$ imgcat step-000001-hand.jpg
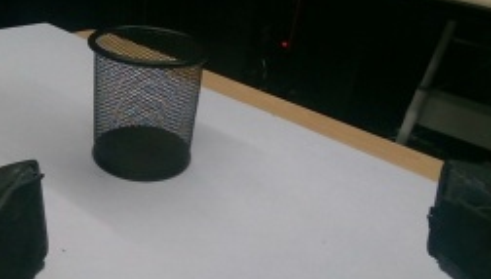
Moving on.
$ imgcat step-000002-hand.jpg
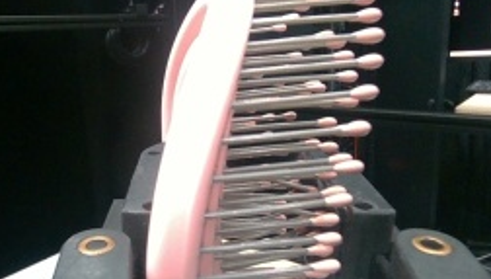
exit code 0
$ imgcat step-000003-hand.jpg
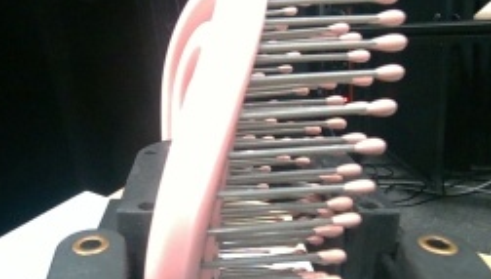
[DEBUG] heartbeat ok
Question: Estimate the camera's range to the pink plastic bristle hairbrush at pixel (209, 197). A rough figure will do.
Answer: 7 cm

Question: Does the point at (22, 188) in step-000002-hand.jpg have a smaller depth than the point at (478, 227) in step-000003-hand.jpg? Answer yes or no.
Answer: yes

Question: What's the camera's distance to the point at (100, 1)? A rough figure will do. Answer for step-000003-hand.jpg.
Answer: 121 cm

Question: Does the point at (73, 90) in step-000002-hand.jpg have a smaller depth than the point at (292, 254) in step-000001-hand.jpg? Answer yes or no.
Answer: no

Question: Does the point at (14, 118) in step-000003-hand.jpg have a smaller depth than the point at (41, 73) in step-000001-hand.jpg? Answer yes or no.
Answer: no

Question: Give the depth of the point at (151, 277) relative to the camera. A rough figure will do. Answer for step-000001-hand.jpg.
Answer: 24 cm

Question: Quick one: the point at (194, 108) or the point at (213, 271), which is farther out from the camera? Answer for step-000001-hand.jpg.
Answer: the point at (194, 108)

